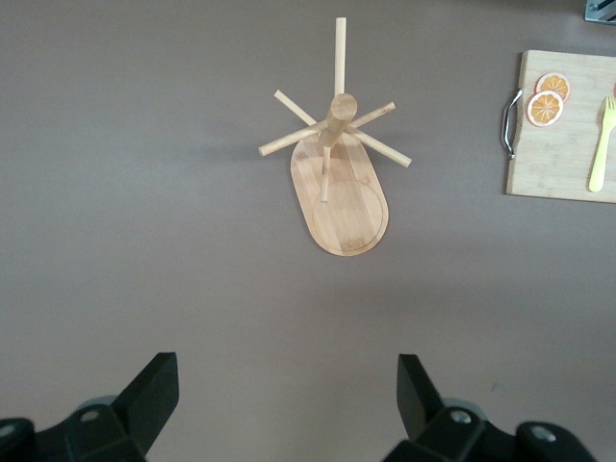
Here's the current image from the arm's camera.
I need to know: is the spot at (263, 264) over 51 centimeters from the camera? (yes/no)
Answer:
yes
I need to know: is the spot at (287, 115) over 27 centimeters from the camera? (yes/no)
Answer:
yes
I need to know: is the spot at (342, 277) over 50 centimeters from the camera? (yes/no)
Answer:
yes
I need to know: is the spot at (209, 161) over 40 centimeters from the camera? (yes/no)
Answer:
yes
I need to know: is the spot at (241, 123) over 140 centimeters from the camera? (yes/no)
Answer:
no
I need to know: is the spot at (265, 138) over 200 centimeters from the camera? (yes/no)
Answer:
no
